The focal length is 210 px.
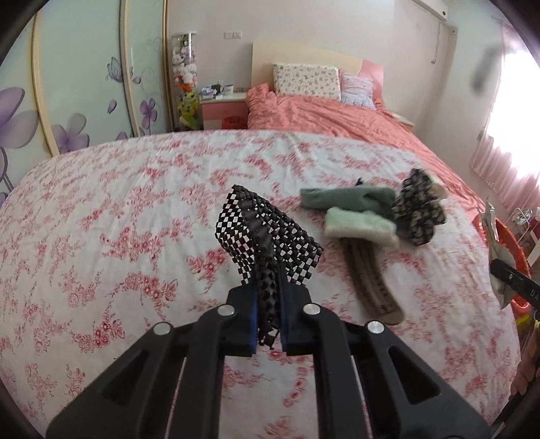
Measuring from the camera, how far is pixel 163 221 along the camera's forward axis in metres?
0.204

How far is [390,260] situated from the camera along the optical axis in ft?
0.619

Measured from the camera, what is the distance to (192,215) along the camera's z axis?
0.698ft

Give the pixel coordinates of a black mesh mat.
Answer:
[267,236]

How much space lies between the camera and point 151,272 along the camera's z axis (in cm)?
16.1

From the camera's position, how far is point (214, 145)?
331mm

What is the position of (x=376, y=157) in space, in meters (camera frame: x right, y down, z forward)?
(0.211, -0.125, 0.355)

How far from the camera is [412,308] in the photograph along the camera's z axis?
150 mm

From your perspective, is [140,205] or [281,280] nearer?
[281,280]

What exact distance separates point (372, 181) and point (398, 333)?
8.98 inches

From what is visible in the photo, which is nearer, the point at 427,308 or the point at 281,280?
the point at 281,280

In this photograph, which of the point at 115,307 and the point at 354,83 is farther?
the point at 354,83

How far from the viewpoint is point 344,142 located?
1.262 ft

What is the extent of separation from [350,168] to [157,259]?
0.980 feet

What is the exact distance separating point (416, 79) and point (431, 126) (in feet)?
2.461

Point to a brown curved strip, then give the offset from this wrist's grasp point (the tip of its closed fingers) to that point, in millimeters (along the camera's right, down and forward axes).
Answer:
(375, 280), offset (96, 19, 34)

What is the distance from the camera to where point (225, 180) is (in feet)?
0.853

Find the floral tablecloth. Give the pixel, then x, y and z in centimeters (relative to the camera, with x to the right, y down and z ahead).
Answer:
(135,209), at (-16.1, -1.3, 21.3)

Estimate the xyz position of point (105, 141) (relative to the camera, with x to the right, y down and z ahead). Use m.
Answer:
(-0.971, -0.468, 0.881)

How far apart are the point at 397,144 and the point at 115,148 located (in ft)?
4.960
